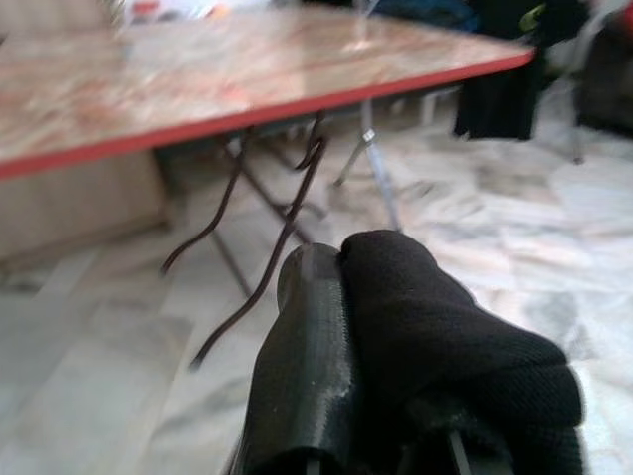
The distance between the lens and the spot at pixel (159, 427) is 91 centimeters.
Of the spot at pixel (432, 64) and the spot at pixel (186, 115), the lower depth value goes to the spot at pixel (186, 115).
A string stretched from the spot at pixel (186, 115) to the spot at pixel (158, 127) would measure 4 centimeters.
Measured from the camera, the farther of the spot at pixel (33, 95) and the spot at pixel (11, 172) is the spot at pixel (33, 95).
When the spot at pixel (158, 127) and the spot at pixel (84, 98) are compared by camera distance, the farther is the spot at pixel (84, 98).
